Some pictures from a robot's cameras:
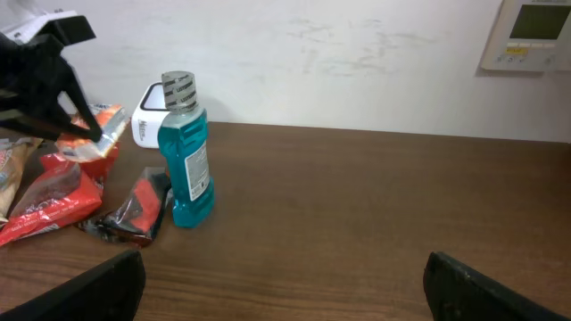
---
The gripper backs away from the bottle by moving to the right.
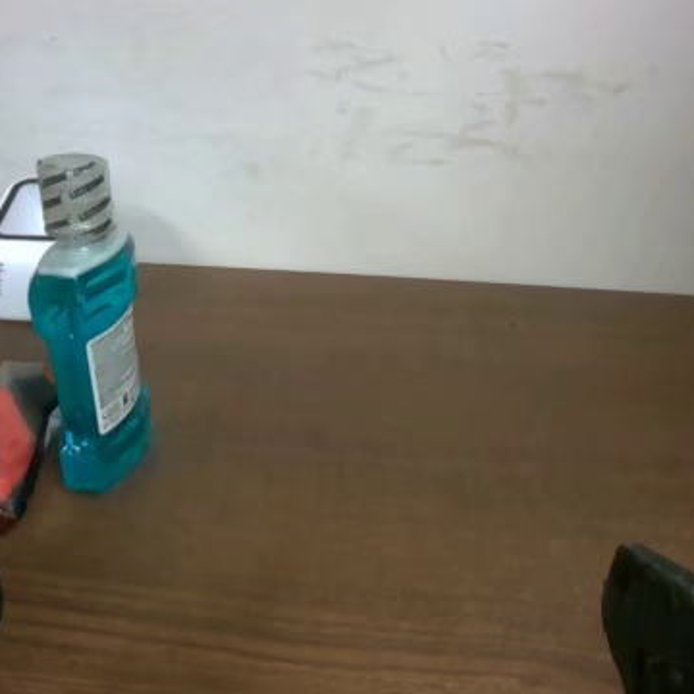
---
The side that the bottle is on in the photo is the left.
